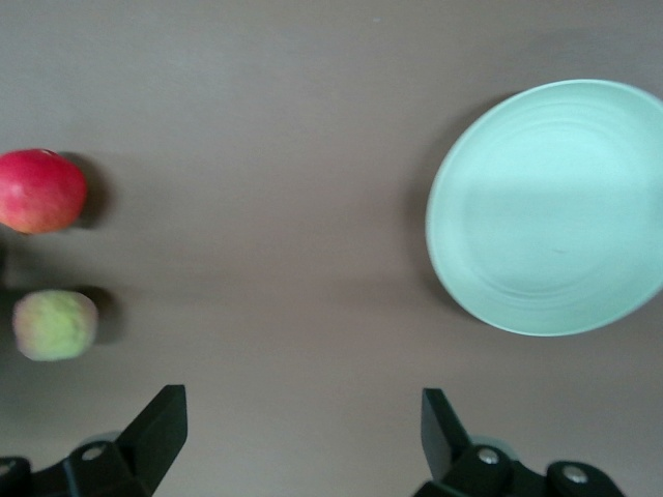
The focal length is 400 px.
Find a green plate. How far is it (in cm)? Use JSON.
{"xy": [544, 214], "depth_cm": 36.6}
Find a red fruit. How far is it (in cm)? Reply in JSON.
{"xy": [42, 186], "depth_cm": 34.7}
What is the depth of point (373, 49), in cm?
34.5
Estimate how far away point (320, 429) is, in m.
0.462
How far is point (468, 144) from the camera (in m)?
0.346
